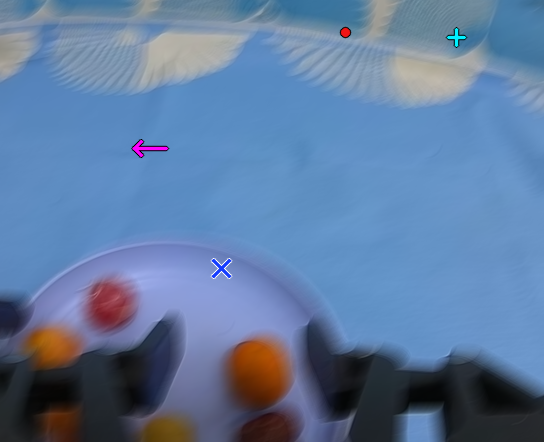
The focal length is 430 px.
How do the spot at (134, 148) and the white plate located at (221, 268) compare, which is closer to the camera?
the white plate located at (221, 268)
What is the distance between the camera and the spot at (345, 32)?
around 55 cm
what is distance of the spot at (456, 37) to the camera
around 54 cm
